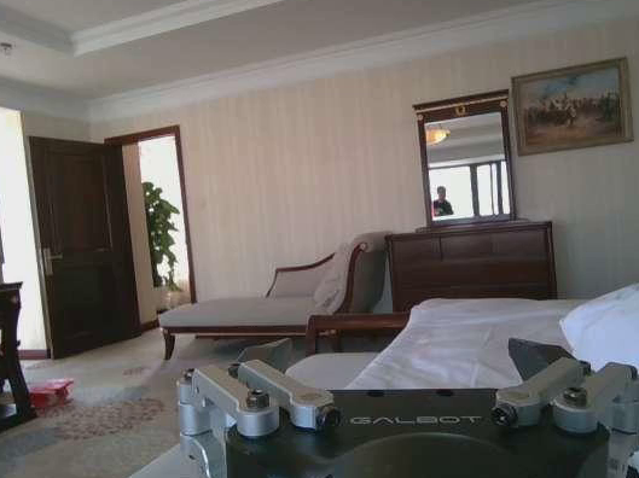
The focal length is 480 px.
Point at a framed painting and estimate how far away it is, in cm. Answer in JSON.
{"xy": [575, 106], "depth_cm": 351.7}
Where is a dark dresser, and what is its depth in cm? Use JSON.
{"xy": [503, 260], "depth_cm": 327.6}
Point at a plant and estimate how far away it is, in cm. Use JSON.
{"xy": [160, 211], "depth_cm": 509.9}
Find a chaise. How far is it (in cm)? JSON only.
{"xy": [344, 281], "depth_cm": 337.9}
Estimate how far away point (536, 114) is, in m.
3.601
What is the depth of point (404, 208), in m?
3.966
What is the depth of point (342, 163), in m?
4.107
